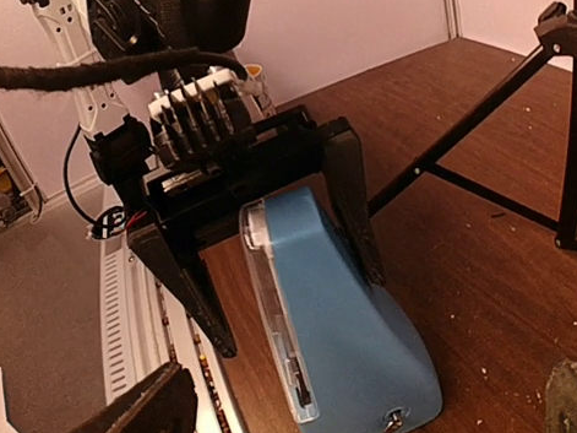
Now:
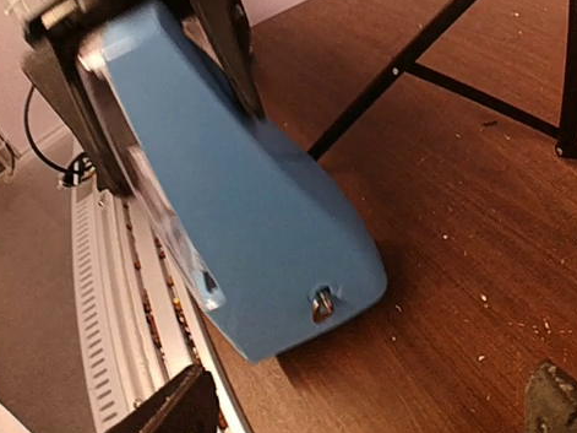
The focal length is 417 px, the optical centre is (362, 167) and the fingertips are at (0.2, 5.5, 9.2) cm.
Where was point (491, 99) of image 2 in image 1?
[499, 197]
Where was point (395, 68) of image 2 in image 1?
[417, 167]
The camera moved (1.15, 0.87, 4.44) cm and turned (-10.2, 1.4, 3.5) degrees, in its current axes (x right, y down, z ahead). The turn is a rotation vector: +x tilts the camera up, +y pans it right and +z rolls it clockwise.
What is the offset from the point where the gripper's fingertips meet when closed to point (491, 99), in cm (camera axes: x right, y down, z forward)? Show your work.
Match in image 1: (499, 197)
Lens distortion: too large to triangulate
Depth by eye: about 31.3 cm
Right of the camera: about 10.1 cm
Down from the camera: about -5.3 cm
From the fingertips = (right, down, depth) - fingertips = (10.1, -5.3, 31.3) - (0.2, 5.5, 9.2) = (9.9, -10.8, 22.1) cm
If I closed now, would that point be between the fingertips? no
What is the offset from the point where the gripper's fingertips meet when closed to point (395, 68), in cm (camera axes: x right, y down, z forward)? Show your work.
Match in image 1: (417, 167)
Lens distortion: too large to triangulate
Depth by eye: about 29.1 cm
Right of the camera: about 2.3 cm
Down from the camera: about -7.1 cm
From the fingertips = (right, down, depth) - fingertips = (2.3, -7.1, 29.1) - (0.2, 5.5, 9.2) = (2.1, -12.6, 19.9) cm
If I closed now, would that point be between the fingertips? no
